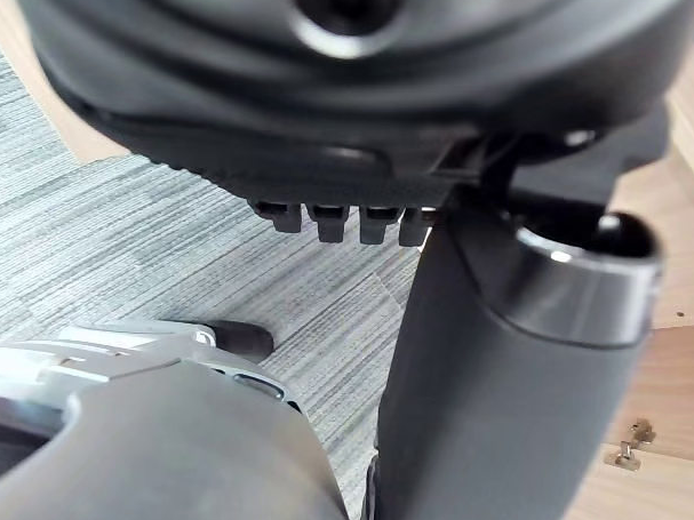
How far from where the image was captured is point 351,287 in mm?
627

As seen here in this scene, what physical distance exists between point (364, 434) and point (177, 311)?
14.61 inches

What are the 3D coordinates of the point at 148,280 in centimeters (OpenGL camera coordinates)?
(-30.7, -3.2, -53.9)

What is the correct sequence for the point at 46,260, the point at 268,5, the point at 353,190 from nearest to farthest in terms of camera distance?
the point at 268,5, the point at 353,190, the point at 46,260

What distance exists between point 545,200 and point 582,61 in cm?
1.8

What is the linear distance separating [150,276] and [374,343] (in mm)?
385

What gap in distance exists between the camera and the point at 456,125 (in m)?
0.046

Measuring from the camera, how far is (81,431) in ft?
0.320

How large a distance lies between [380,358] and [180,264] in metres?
0.374

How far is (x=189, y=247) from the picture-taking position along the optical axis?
0.565 meters

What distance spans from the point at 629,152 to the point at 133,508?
0.381 feet

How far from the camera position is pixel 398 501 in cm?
6.8

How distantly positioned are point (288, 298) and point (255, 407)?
450 millimetres

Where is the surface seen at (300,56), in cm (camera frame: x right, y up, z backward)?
(-0.5, 2.4, -4.1)

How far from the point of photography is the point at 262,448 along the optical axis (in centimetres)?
11.8

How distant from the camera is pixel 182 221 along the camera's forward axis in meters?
0.571

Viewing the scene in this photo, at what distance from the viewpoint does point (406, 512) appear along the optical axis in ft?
0.220

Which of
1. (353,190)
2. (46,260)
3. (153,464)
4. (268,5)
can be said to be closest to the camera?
(268,5)

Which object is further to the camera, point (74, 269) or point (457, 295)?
point (74, 269)

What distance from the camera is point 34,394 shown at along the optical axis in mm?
146

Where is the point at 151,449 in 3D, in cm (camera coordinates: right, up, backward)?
(-5.6, -5.4, -9.7)

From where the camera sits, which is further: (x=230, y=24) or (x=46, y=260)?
(x=46, y=260)

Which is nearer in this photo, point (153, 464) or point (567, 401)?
point (567, 401)
